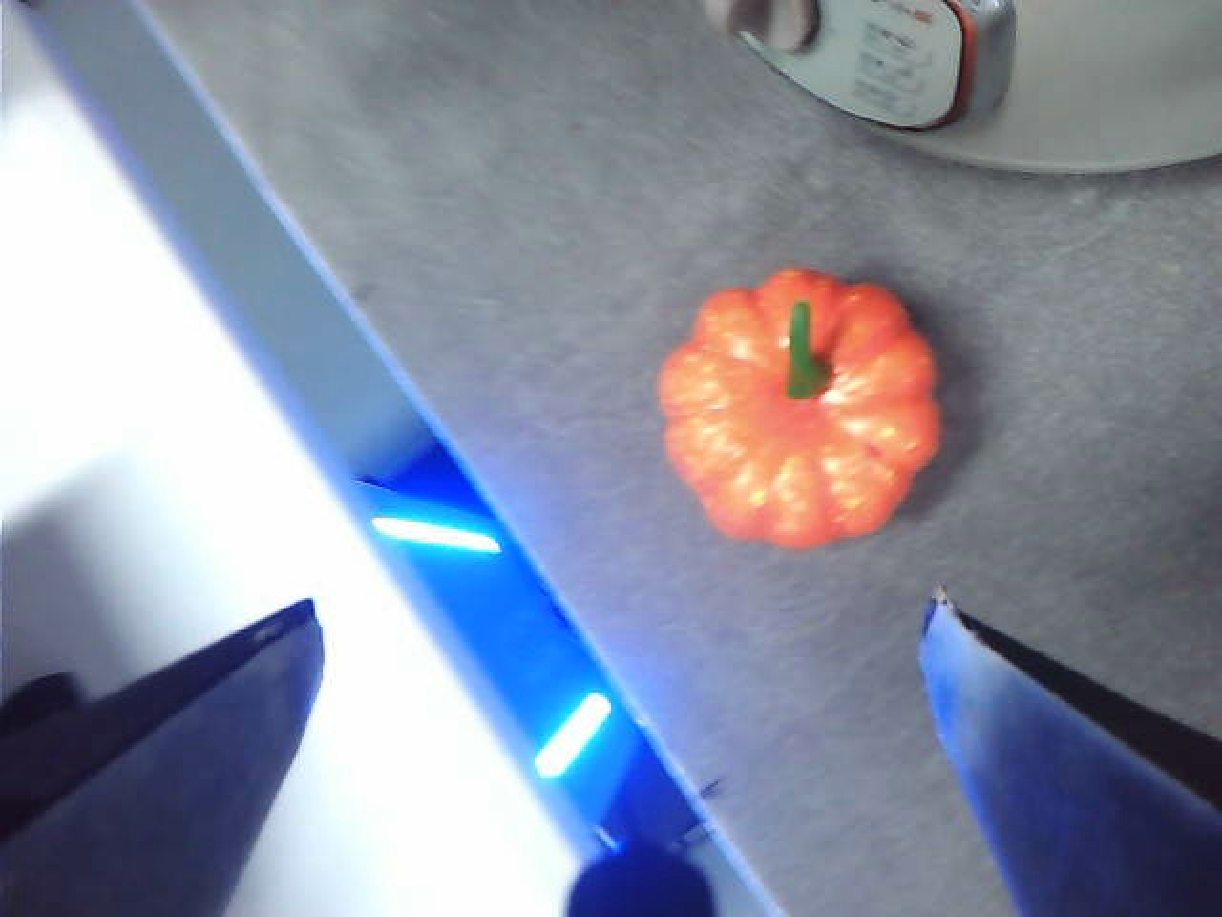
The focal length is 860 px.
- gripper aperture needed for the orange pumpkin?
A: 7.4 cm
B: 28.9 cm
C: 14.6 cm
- A
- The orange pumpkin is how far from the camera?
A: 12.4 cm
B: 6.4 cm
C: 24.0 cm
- C
